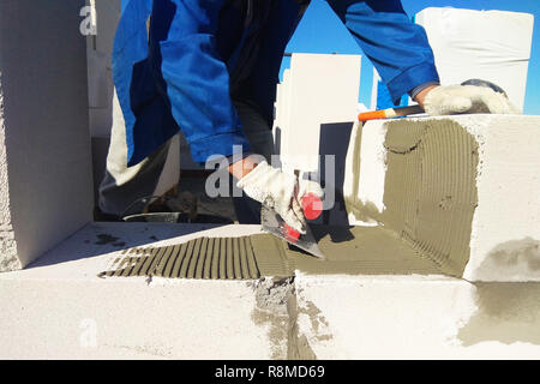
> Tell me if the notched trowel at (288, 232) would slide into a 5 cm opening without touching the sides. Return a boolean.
False
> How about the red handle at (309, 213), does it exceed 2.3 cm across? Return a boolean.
True
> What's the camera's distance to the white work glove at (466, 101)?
It's about 81.6 cm away.
